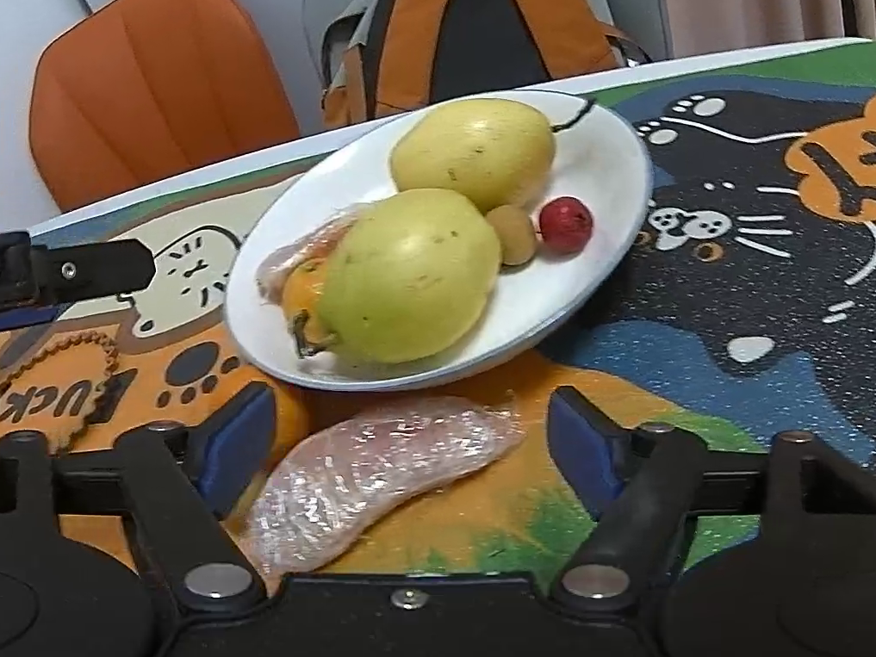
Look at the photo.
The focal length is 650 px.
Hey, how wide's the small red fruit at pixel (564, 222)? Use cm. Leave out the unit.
2.4
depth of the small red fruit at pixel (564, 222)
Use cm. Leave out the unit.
26.8
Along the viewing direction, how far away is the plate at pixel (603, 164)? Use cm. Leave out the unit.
28.7
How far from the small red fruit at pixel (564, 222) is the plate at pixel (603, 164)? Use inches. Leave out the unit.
1.6
